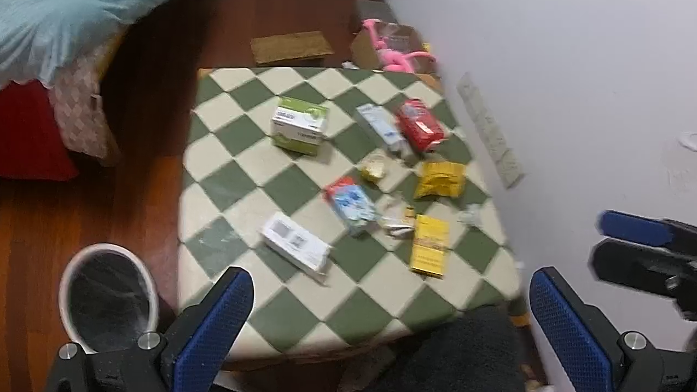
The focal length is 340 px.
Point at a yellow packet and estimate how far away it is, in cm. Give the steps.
Pixel: (443, 178)
Endpoints: (419, 180), (465, 180)
Size in the image = 465 - 419 = 46 px
Physical size ≈ 8.4 cm
Distance from the camera = focal length · physical size / size in the image = 340 · 8.4 / 46 = 62.1 cm
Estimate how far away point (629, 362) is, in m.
0.060
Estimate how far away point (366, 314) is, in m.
0.468
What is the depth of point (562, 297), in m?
0.089
